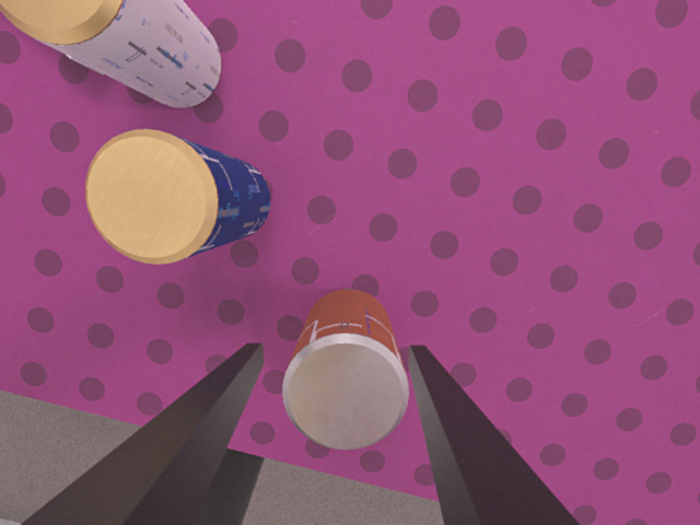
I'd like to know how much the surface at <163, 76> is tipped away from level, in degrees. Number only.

90

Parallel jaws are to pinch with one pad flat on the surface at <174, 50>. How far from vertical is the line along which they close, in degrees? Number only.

90

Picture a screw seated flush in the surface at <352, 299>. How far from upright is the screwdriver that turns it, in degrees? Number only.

90

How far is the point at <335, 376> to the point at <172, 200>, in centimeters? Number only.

12.6

